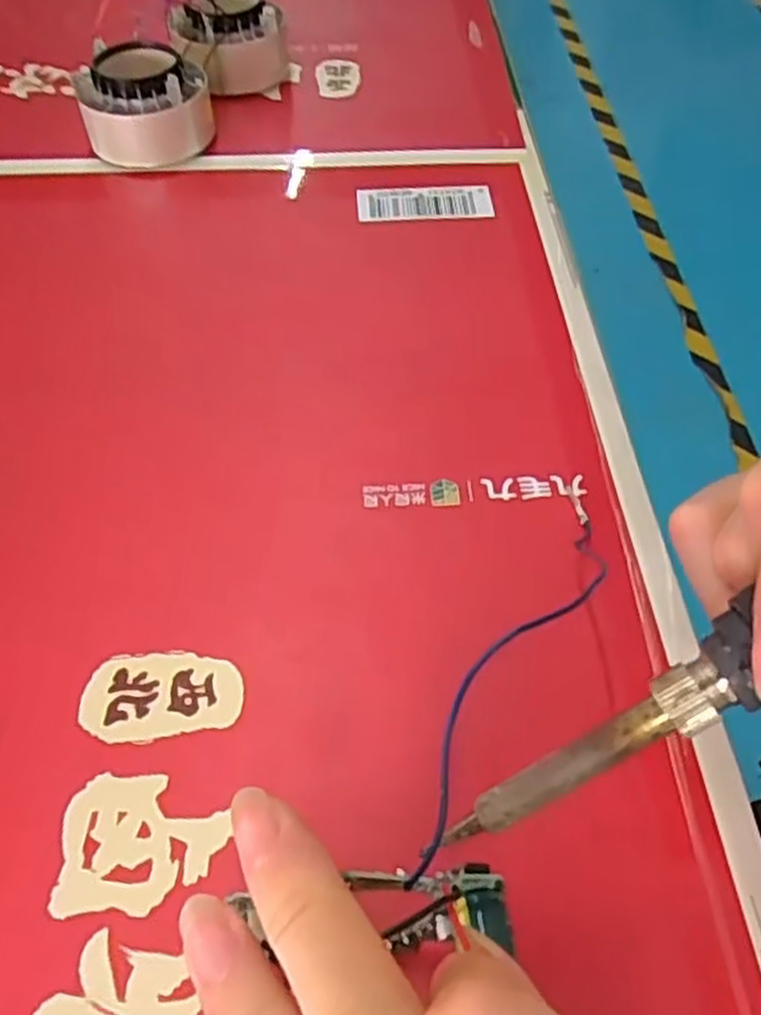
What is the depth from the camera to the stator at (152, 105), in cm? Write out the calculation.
Edge pixels: (77, 104), (212, 104)
True size across the view ~ 7.0 cm
Size in the image = 212 - 77 = 135 px
Focal length ~ 780 px
Depth = focal length * true size / size in the image = 780 * 7.0 / 135 = 40.4 cm
